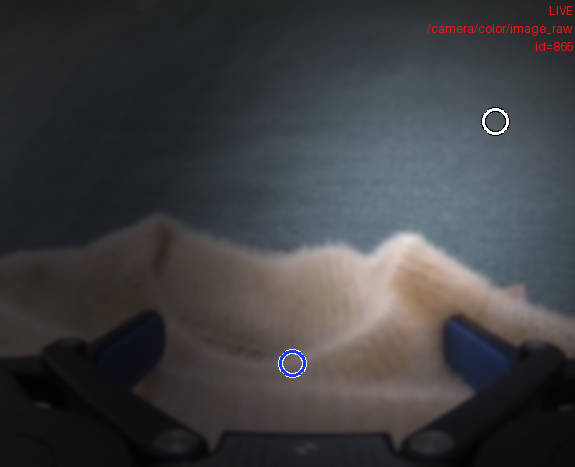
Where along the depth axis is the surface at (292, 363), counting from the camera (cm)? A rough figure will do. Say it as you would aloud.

fourteen centimetres

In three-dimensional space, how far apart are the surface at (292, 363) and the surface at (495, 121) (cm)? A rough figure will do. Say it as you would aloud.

fifteen centimetres

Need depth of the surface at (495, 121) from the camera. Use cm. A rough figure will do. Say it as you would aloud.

nineteen centimetres

